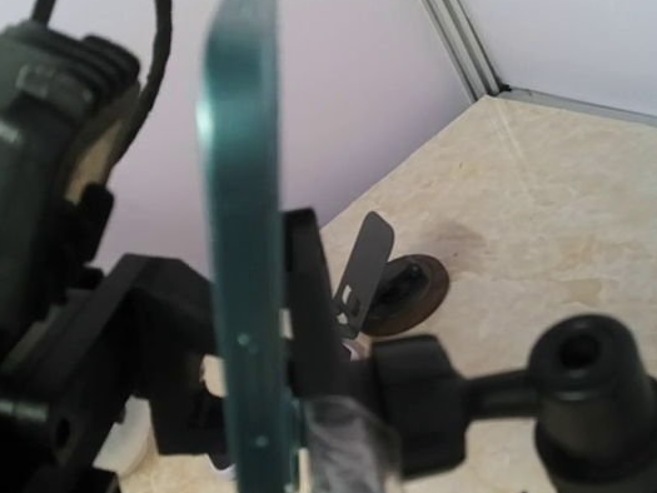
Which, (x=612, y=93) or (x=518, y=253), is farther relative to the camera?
(x=612, y=93)

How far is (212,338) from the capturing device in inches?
6.73

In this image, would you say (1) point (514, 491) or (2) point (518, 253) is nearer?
(1) point (514, 491)

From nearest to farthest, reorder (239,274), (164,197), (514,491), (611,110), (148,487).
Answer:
(239,274) → (514,491) → (148,487) → (611,110) → (164,197)

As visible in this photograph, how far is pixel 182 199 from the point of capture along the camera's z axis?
696 millimetres

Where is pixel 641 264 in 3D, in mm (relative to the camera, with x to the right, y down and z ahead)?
(229, 13, 442)

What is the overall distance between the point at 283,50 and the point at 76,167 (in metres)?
0.631

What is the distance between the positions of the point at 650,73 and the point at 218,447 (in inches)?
21.52

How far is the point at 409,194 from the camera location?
26.86 inches

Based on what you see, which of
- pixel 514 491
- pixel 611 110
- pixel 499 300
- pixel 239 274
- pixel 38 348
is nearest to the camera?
pixel 239 274

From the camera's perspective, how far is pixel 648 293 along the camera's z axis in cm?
42.0

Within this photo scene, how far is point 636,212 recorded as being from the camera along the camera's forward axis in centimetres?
48.3

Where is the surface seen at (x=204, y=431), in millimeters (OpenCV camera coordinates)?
(-39, 58, 195)

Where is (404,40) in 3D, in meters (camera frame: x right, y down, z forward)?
(0.094, -0.252, 0.761)

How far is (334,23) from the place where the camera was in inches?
28.16

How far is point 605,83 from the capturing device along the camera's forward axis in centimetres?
62.6

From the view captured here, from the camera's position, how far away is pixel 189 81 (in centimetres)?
66.3

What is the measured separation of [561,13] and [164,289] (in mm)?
577

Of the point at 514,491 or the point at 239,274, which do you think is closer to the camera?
the point at 239,274

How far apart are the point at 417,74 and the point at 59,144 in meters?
0.734

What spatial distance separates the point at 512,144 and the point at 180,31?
0.368 meters

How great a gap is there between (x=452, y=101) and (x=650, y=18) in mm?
325

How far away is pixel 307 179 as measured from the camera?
0.756 m
